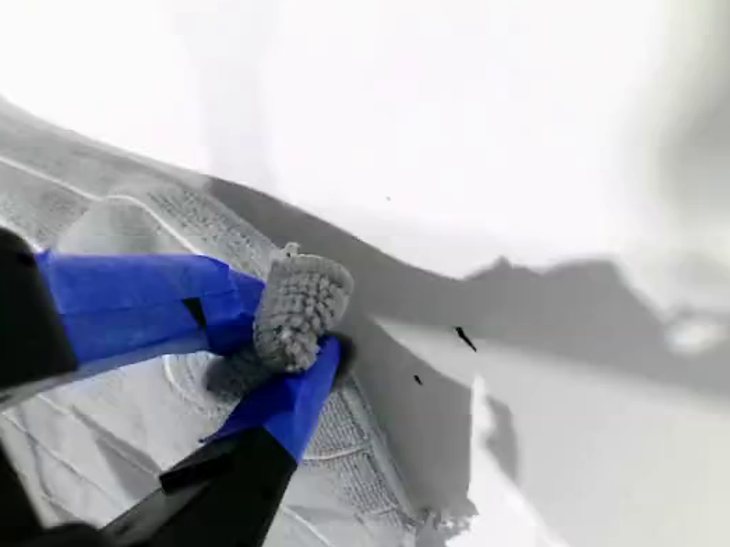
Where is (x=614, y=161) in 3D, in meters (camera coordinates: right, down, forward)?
(0.054, -0.024, 0.136)

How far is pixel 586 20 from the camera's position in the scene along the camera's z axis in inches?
5.21

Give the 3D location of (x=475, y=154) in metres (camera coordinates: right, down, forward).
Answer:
(0.026, -0.028, 0.149)

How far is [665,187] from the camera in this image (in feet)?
0.436

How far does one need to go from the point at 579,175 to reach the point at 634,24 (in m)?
0.032

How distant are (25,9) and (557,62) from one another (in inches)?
6.44

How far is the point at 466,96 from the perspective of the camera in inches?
5.79

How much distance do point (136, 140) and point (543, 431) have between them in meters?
0.144

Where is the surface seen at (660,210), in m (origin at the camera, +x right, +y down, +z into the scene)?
(0.063, -0.014, 0.134)

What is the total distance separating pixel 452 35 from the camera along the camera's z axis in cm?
14.5

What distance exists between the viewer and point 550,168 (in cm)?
14.3

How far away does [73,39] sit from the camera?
19.3 centimetres

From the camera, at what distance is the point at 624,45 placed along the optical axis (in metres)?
0.130

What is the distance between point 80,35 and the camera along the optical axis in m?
0.192

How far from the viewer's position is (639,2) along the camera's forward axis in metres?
0.126
